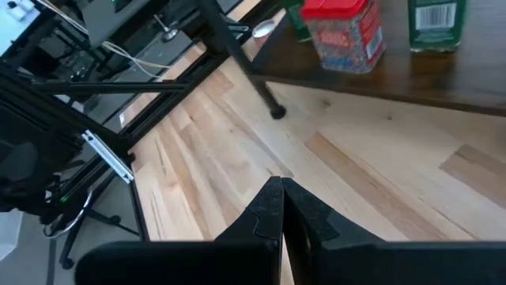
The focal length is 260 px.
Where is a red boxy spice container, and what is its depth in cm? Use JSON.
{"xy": [343, 23], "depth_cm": 24.4}
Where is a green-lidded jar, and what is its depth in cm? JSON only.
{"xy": [436, 15], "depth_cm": 23.1}
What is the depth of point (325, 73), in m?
0.30
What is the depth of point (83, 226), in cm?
187.1
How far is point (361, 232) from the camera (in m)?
0.06
